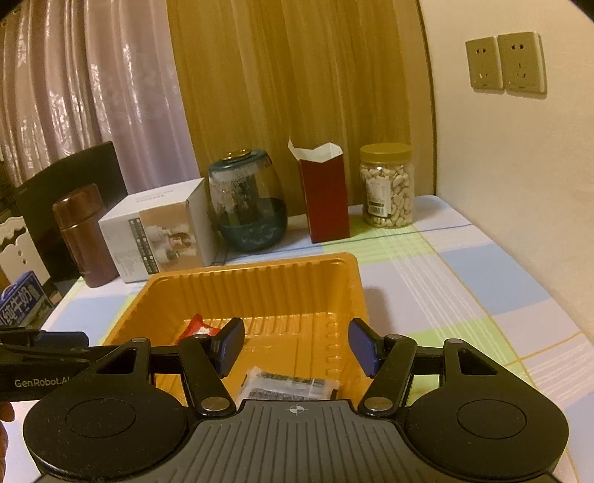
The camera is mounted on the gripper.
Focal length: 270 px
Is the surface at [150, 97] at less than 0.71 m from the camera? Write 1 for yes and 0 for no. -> 0
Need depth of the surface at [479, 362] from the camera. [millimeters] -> 70 mm.
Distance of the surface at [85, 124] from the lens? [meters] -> 1.058 m.
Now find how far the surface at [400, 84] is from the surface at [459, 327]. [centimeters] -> 46.6 cm.
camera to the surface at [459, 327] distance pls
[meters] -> 0.266 m.
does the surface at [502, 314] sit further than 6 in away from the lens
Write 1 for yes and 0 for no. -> 1
